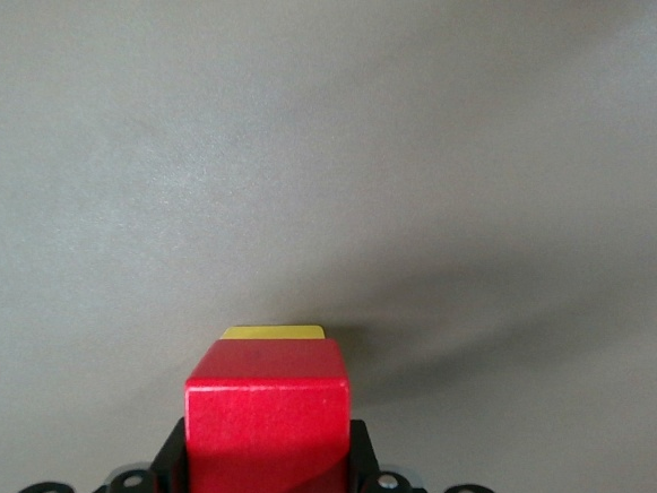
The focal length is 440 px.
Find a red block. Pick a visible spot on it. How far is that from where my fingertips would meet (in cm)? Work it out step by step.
Where the fingertips would meet: pixel (271, 441), depth ≈ 16.4 cm
Red block: pixel (266, 400), depth ≈ 13.1 cm
Forward = object depth - fingertip depth = 13.1 - 16.4 = -3.3 cm
Right of the fingertips ≈ 0.1 cm
Down from the fingertips ≈ -2.5 cm
Straight-line distance = √(forward² + right² + down²) = √((-3.3)² + 0.1² + (-2.5)²) = 4.1 cm
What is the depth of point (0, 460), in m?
0.238
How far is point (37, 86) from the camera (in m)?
0.216
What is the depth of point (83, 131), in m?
0.218
